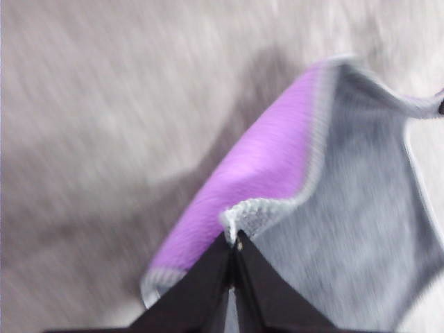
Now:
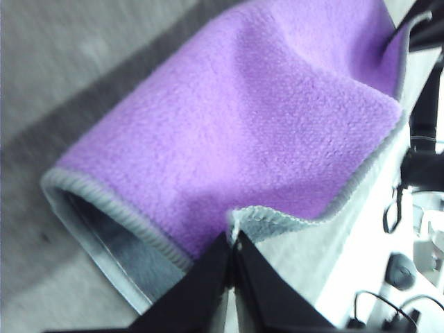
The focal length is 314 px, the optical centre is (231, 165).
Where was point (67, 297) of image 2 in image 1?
out of view
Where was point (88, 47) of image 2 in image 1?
hidden
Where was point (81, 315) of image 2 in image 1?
out of view
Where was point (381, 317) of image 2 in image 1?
out of view
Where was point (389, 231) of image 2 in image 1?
out of view
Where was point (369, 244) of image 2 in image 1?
out of view
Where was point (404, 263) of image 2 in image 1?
out of view
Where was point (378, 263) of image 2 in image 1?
out of view
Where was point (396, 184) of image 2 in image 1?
out of view
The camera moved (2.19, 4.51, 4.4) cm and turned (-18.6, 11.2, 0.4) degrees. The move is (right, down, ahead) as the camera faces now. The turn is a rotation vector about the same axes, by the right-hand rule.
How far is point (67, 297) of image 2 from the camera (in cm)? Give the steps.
Same point in image 1: out of view, so can't triangulate
Depth: about 12.1 cm
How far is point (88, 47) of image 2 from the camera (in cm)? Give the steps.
Same point in image 1: hidden, so can't triangulate
Depth: about 11.3 cm
